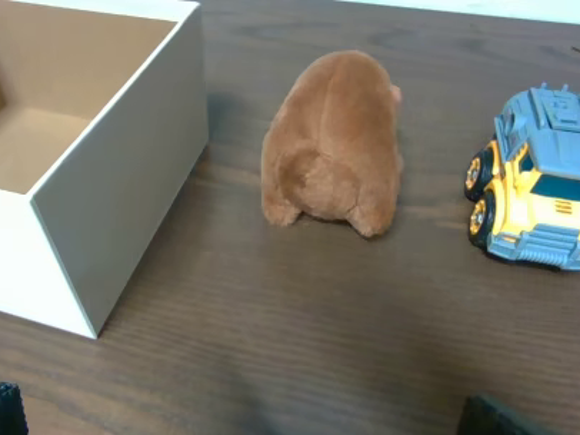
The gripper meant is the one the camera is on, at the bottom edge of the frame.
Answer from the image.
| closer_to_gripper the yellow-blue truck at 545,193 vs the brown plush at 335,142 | the brown plush |
